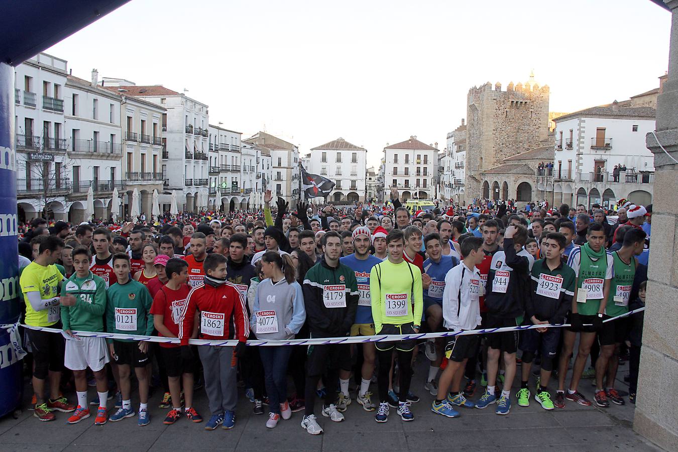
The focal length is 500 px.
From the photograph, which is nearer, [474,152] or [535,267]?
[535,267]

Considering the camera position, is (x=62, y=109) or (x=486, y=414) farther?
(x=62, y=109)

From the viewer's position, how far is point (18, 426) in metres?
5.19

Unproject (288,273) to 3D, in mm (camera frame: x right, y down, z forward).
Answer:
(-538, 506, 5266)

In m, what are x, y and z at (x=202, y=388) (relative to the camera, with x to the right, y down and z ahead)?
(-1.70, 2.02, 6.21)

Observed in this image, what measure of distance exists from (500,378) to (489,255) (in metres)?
1.58

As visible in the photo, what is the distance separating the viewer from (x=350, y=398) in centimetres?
580

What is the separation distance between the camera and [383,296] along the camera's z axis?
205 inches

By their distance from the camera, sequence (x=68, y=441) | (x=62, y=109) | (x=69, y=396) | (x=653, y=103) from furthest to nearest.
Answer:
(x=653, y=103) → (x=62, y=109) → (x=69, y=396) → (x=68, y=441)

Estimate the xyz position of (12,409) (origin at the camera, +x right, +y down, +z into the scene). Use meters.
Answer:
(-3.51, 1.97, 5.36)

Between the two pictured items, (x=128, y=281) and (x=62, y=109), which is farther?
(x=62, y=109)

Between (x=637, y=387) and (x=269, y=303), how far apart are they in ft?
12.6

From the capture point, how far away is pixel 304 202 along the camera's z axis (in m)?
13.4

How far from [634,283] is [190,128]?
5122cm

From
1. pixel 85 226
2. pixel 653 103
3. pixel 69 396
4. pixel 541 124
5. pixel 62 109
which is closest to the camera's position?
pixel 69 396

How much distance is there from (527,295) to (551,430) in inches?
54.9

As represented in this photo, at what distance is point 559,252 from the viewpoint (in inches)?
213

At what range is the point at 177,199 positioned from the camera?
168 feet

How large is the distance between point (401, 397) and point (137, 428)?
2742mm

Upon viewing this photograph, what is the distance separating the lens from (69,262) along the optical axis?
253 inches

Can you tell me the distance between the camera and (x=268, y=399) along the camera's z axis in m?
5.37

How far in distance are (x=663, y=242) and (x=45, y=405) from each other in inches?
260

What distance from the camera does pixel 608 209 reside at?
94.4 ft
